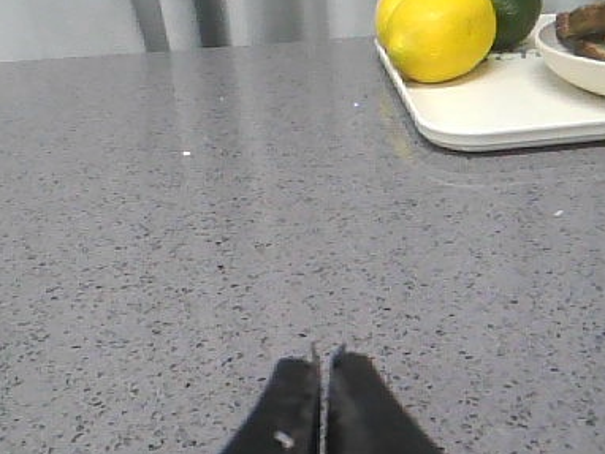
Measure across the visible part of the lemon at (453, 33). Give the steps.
True size: about 7.3 cm
Edge pixels: (385, 33), (494, 33)
Size in the image = 494 - 385 = 109 px
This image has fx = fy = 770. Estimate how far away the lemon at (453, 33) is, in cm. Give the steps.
Distance from the camera = focal length * true size / size in the image = 770 * 7.3 / 109 = 51.6 cm
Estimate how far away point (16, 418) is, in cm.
24.2
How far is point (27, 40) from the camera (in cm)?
67.9
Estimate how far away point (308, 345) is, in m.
0.264
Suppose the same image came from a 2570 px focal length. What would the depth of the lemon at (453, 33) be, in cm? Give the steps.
Distance from the camera = focal length * true size / size in the image = 2570 * 7.3 / 109 = 172.1 cm
